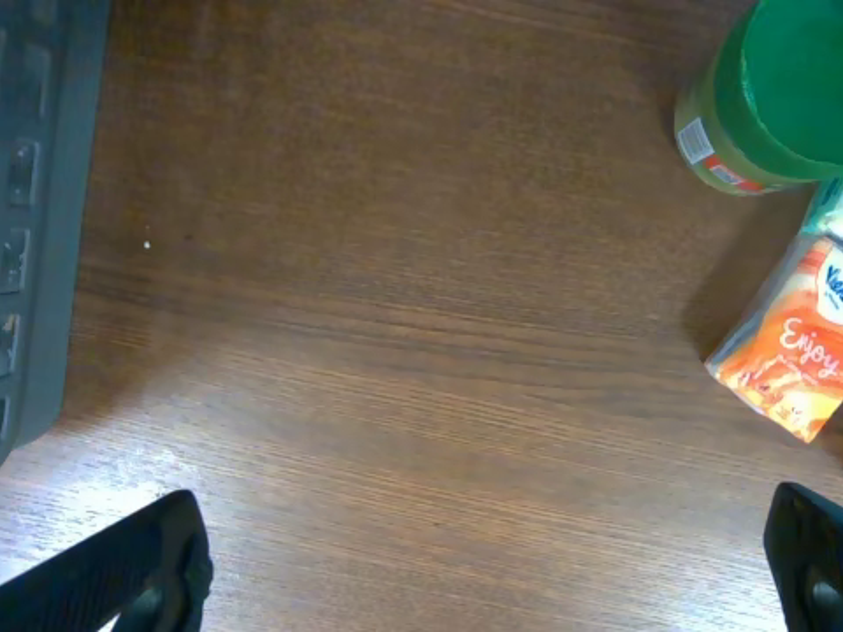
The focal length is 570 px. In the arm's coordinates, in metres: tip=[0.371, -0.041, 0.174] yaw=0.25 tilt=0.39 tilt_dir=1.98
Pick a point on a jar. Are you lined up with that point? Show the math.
Jar: at (822, 88)
Where the gripper would land: (513, 361)
Error right in the picture ≈ 0.098 m
Error up in the picture ≈ 0.101 m
Picture right, in the arm's axes = (cos(yaw), sin(yaw)) = (cos(0.25), sin(0.25)) = (0.969, 0.247)
Picture up, in the arm's axes = (-sin(yaw), cos(yaw)) = (-0.247, 0.969)
Move = error right × picture right + error up × picture up = 0.098 × (0.969, 0.247) + 0.101 × (-0.247, 0.969) = (0.070, 0.122) m
Goal = tip + move = (0.371, -0.041) + (0.070, 0.122) = (0.441, 0.081) m
Length of the move = √(0.070² + 0.122²) = 0.141 m
Lined up (within 0.02 m)? 0.141 ≥ 0.02, so no
